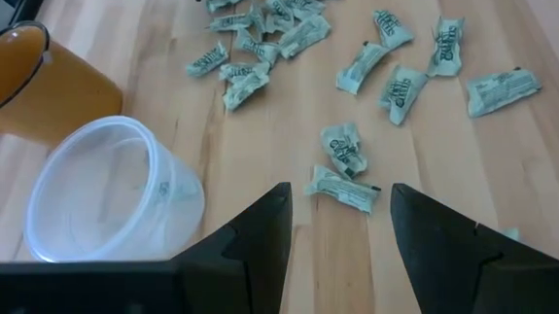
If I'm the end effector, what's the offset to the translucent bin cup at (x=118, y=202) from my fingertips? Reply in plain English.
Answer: Along the gripper's own axes, the translucent bin cup at (x=118, y=202) is offset from the fingertips by 20.4 cm left, 10.6 cm down and 17.2 cm forward.
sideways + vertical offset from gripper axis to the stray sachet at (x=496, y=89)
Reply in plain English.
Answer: Relative to where the gripper currently aims, the stray sachet at (x=496, y=89) lies 13.3 cm right and 1.0 cm up.
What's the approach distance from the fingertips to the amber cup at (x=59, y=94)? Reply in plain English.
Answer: Counting only the direction the gripper points, the amber cup at (x=59, y=94) is ahead of the jaw tips by 19.4 cm.
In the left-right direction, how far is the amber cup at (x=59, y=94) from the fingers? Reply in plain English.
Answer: The left/right displacement of the amber cup at (x=59, y=94) relative to the tool tip is 25.0 cm left.
